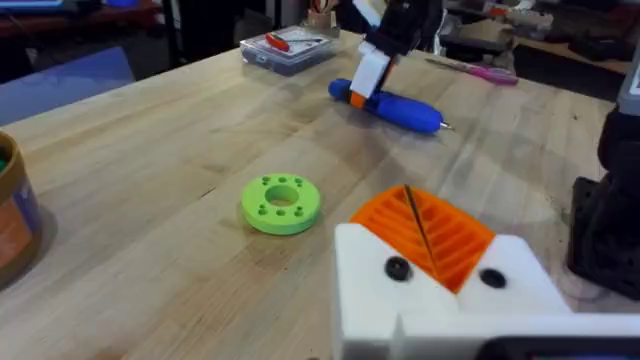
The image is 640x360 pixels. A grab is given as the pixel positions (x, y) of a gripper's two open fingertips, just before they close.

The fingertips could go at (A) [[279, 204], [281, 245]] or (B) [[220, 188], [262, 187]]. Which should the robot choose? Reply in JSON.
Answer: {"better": "A", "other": "finger_hits_object"}

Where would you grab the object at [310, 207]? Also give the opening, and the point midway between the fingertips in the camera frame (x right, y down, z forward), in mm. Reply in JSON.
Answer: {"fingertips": [[235, 204], [279, 203]], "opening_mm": 49, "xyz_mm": [-68, 23, 415]}

